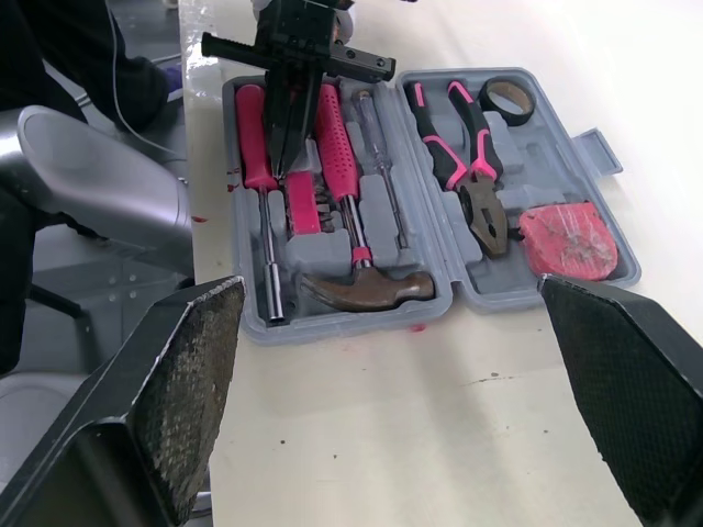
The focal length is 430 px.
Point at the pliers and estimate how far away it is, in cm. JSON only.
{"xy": [475, 181], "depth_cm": 28.3}
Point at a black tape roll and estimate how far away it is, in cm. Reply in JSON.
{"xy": [503, 87], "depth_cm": 32.4}
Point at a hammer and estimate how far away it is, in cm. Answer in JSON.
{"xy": [371, 291], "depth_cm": 24.2}
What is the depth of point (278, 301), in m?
0.238
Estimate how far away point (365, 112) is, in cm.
30.9
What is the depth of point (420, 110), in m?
0.306
